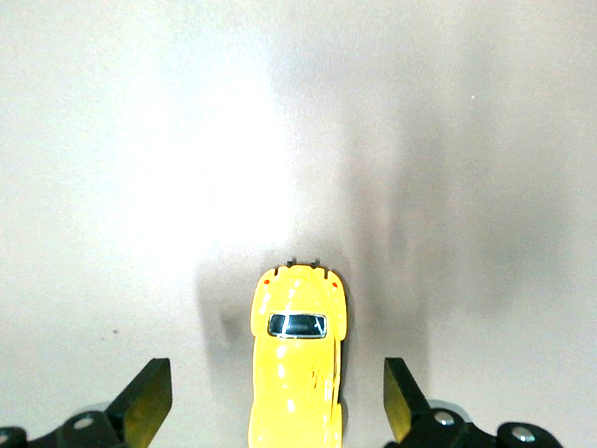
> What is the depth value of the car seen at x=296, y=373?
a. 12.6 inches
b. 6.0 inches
b
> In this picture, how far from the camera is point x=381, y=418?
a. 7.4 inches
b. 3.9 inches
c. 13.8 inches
a
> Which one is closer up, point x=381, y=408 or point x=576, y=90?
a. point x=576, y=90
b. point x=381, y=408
a
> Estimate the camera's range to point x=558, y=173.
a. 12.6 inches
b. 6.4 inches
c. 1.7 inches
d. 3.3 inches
b
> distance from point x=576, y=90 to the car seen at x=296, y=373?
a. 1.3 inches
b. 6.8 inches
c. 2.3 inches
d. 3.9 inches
b
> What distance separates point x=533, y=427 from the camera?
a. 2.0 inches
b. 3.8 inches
b
